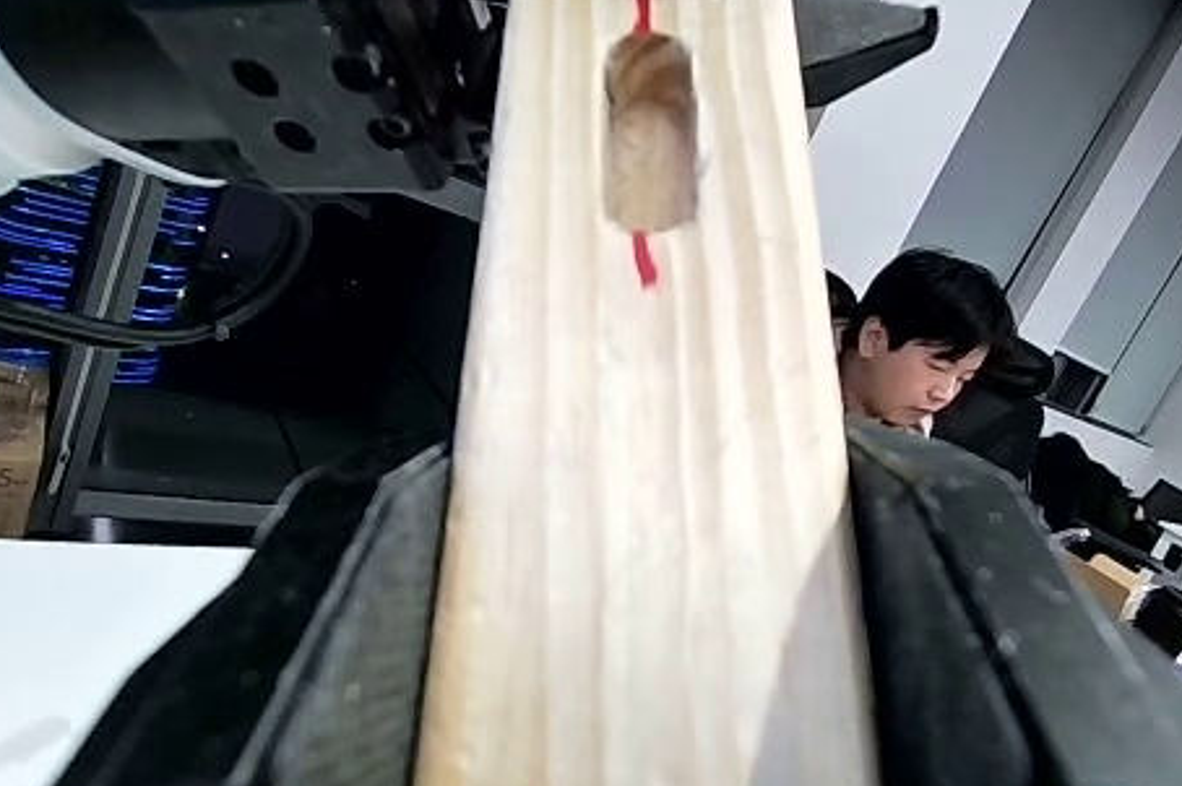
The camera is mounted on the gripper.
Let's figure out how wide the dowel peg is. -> 0.011 m
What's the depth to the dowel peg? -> 0.097 m
